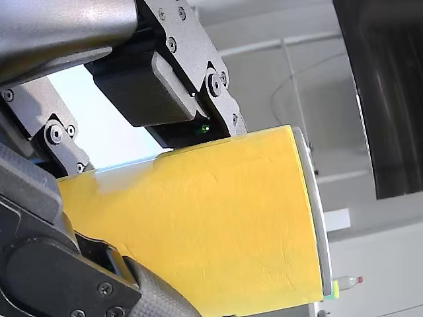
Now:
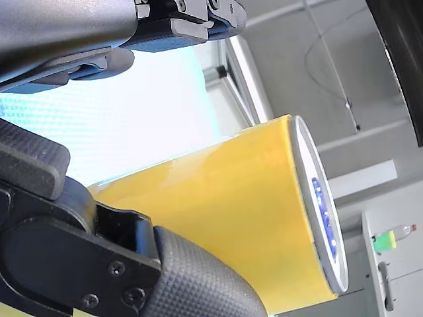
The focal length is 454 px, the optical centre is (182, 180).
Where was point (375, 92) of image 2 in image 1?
[339, 139]
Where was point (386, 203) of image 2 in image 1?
[334, 251]
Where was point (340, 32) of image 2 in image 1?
[312, 74]
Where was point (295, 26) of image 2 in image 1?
[267, 62]
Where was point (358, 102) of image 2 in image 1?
[319, 147]
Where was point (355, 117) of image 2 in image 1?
[314, 161]
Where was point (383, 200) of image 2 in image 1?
[332, 248]
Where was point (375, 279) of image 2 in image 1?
out of view
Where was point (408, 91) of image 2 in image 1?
[374, 142]
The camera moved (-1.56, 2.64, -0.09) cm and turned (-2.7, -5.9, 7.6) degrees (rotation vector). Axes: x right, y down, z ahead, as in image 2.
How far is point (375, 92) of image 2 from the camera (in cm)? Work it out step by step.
In image 1: (339, 139)
Lens distortion: too large to triangulate
Estimated depth ≈ 222.0 cm
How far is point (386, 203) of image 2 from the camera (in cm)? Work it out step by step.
In image 1: (334, 251)
Lens distortion: too large to triangulate
Estimated depth ≈ 205.5 cm
